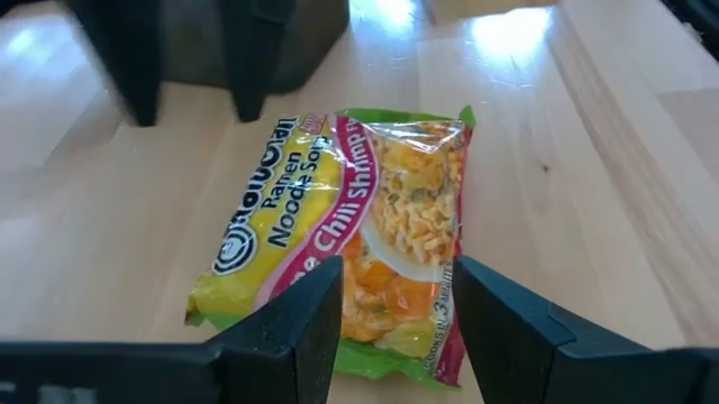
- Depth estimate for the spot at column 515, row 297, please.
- 3.0 inches
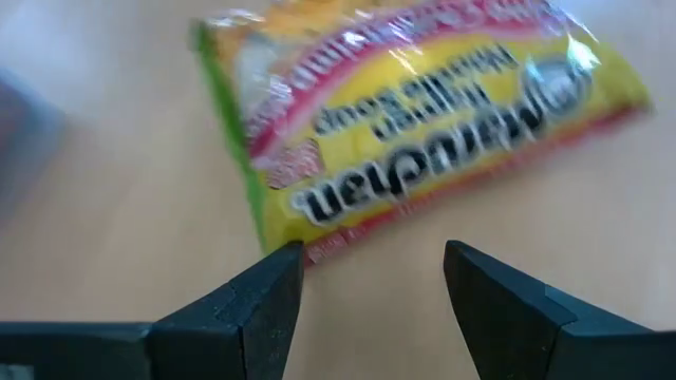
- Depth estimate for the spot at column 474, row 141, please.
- 4.5 inches
